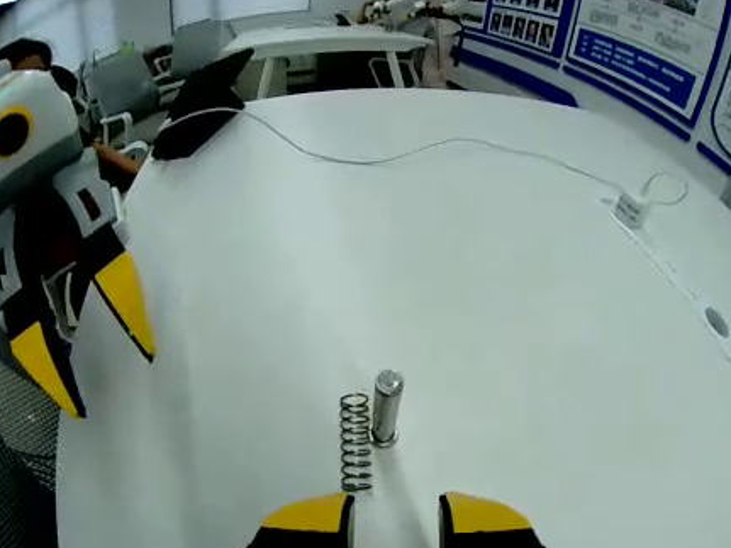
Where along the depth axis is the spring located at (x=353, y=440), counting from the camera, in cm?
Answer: Approx. 17.1 centimetres.
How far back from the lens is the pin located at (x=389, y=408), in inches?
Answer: Approx. 5.5 inches.
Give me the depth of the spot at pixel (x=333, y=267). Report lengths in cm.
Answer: Approx. 27.1 centimetres.
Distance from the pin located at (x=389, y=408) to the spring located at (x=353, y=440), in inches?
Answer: Approx. 1.9 inches.
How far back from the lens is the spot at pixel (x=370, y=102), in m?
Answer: Approx. 0.600 metres.
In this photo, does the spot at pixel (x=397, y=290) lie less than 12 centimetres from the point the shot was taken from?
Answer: Nope.
